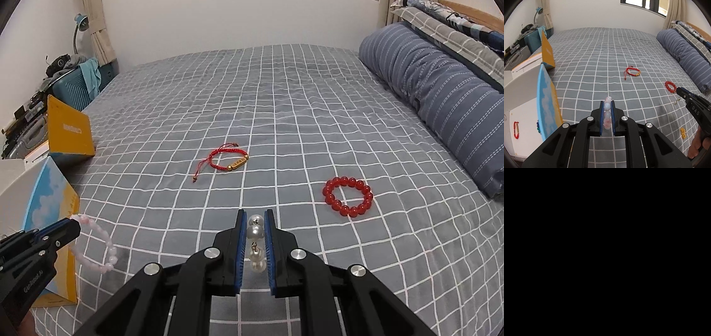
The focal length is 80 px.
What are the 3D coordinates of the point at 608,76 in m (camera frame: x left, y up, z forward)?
(-0.005, 0.035, 0.318)

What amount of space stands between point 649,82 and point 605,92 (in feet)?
0.638

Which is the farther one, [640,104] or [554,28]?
[554,28]

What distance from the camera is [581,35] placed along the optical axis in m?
0.699

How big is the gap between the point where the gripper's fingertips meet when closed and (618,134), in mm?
69

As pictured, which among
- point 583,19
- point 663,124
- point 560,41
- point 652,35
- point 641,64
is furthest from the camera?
point 652,35

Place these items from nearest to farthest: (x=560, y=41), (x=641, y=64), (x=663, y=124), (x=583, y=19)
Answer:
(x=663, y=124), (x=641, y=64), (x=560, y=41), (x=583, y=19)

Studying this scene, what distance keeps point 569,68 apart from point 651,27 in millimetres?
1183

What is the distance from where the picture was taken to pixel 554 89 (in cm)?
23.5

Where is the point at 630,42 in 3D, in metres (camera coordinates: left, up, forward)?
(-0.219, 0.389, 0.639)

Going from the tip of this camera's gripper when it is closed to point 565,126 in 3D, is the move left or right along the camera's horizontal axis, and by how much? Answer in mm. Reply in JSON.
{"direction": "left", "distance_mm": 38}

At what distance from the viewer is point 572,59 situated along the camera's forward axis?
40.8cm

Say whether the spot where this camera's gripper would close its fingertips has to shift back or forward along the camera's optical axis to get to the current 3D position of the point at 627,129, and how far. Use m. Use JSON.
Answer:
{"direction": "back", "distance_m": 0.071}

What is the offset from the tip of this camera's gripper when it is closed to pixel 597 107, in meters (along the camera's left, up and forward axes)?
(0.026, -0.031, 0.092)

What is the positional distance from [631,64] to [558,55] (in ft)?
1.606

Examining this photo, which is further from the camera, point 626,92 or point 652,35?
point 652,35

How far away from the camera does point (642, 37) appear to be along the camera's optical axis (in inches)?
29.10

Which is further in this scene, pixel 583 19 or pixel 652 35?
pixel 652 35

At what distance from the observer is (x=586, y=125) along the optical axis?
64 millimetres

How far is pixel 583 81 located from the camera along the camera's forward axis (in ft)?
0.940

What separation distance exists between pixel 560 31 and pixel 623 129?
4.370 ft

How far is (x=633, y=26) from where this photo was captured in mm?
818

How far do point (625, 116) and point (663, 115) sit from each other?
0.735 ft

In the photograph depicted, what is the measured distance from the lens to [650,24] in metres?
0.741

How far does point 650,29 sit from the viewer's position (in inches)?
31.43

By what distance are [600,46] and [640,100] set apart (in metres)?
0.464

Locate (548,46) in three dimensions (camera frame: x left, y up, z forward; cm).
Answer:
(25.1, 16.5, 24.0)
